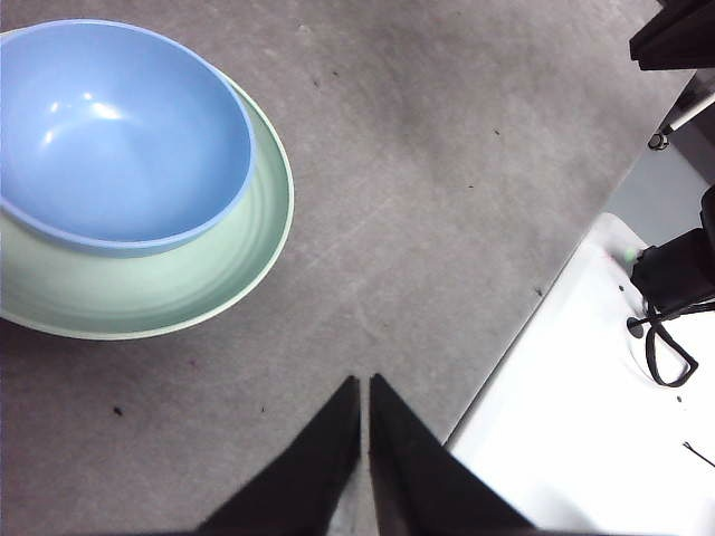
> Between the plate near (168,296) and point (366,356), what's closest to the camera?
The plate near (168,296).
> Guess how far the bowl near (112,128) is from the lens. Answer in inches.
12 inches.
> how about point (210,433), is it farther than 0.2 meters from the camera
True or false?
True.
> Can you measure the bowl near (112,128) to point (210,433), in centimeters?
19 centimeters.
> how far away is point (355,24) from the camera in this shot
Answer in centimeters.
46 centimeters.
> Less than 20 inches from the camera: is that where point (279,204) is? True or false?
True.
